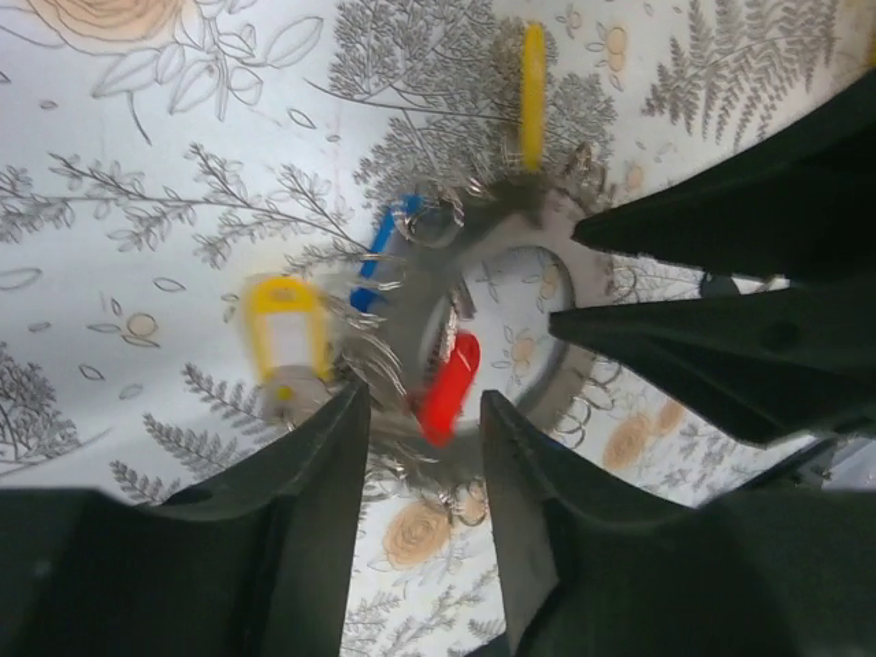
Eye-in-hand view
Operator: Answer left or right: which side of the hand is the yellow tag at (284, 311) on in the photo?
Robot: Left.
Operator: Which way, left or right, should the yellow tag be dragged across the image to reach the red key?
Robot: Right.
